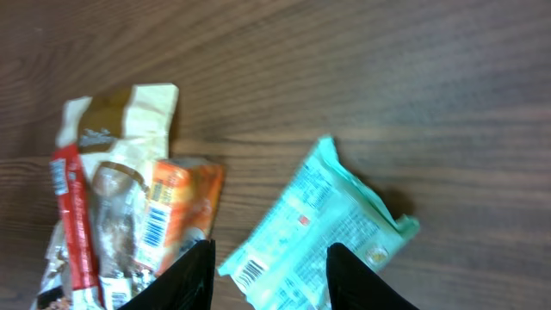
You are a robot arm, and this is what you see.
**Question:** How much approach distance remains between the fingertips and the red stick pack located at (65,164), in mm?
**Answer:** 148 mm

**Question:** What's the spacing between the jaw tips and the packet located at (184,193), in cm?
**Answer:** 10.3 cm

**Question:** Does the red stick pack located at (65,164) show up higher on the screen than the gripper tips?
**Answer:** yes

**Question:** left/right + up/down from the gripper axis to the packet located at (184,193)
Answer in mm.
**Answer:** 58 mm left, then 27 mm down

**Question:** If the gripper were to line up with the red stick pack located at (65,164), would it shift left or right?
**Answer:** left

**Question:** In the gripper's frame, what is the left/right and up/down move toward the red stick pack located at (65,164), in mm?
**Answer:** 186 mm left, then 41 mm down

